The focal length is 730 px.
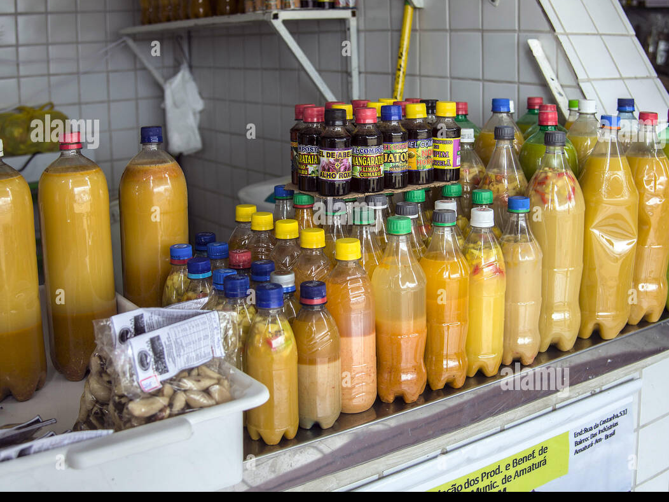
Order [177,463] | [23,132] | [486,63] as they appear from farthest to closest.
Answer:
[23,132] > [486,63] > [177,463]

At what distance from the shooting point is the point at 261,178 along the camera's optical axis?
130 inches

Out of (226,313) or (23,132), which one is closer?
(226,313)

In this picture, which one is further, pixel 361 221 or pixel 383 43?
pixel 383 43

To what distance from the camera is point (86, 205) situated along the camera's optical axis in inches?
53.8

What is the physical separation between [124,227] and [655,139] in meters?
1.19

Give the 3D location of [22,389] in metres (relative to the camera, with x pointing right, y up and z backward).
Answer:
(-0.58, -0.26, -1.38)

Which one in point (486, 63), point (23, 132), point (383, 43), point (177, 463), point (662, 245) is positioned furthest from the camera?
point (23, 132)

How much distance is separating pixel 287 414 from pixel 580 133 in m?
1.03

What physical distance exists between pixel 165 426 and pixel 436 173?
77cm

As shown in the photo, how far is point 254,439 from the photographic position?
4.06 ft

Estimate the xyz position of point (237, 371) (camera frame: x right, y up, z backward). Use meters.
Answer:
(-0.15, -0.19, -1.14)

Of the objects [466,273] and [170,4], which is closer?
[466,273]

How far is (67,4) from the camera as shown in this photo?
3400 mm

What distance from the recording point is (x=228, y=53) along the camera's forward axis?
3.40 m

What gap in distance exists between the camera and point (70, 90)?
136 inches

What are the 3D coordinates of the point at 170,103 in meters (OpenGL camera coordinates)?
(-0.80, 0.73, -3.62)

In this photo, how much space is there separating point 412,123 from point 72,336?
0.80 meters

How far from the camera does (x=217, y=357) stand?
1.14 metres

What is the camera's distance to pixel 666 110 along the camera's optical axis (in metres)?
2.13

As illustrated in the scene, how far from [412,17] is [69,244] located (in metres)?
1.45

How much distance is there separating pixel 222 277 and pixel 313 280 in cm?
17

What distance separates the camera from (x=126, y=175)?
146 cm
